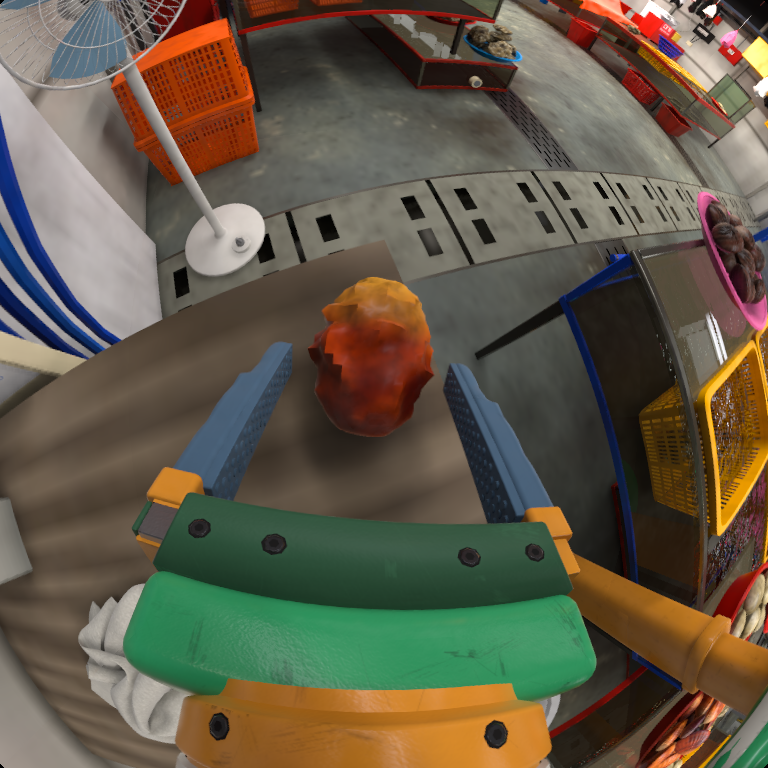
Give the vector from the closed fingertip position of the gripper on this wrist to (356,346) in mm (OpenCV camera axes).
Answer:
(-6, -9, -15)

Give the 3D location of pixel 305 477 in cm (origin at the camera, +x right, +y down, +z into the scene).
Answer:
(-5.0, 5.9, 19.6)

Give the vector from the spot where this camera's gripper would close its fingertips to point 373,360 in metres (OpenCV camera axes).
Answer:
(0.002, -0.002, -0.017)

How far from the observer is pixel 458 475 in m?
0.206

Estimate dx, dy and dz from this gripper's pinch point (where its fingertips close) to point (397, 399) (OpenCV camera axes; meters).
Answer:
(0.014, 0.016, -0.013)

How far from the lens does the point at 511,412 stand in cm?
105.6

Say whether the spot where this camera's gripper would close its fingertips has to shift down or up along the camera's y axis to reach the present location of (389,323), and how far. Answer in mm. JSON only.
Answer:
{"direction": "up", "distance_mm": 19}

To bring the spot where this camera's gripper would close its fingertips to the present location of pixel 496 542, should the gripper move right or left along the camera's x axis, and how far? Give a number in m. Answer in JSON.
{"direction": "right", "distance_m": 0.030}

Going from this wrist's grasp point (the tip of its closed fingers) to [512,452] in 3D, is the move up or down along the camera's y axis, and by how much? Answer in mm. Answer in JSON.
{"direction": "down", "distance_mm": 32}

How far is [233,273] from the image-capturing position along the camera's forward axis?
102.3cm

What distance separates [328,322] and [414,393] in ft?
0.188

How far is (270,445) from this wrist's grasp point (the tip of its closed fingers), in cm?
8.5

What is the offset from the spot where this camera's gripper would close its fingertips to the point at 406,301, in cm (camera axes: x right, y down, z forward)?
(1.9, -3.3, -0.7)

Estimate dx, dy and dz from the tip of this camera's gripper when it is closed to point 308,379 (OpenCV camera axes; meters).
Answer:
(-0.041, 0.006, 0.036)

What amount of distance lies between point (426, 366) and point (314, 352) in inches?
2.35

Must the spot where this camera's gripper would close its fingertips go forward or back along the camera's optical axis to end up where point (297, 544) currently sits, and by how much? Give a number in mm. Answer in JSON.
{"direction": "back", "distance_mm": 115}

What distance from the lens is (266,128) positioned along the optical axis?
1.129 meters

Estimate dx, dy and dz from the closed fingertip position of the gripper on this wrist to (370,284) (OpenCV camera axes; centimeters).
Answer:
(0.0, -4.4, -0.2)

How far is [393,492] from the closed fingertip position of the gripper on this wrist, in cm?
8.5

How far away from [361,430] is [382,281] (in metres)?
0.079
